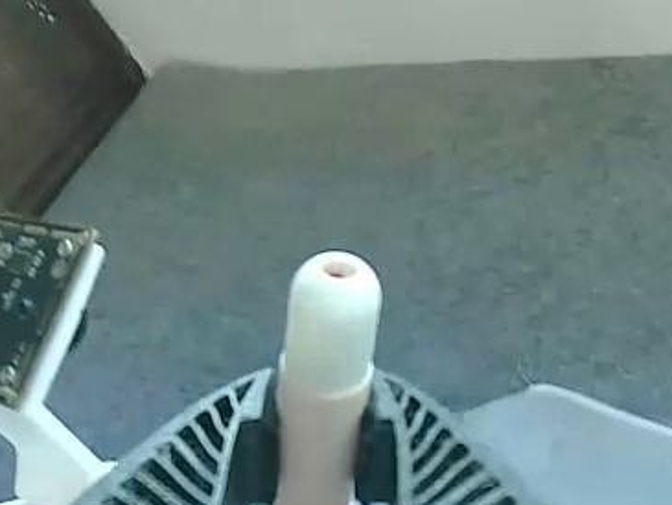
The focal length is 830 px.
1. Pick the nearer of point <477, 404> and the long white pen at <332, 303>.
I'd say the long white pen at <332, 303>.
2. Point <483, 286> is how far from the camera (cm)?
I'd say 48.3 cm.
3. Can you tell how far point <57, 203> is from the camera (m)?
That's 0.775 m.
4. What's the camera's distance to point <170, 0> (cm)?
That's 75.6 cm.
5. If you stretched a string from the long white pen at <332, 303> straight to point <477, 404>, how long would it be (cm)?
Roughly 33.7 cm.
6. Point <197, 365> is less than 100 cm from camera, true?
yes
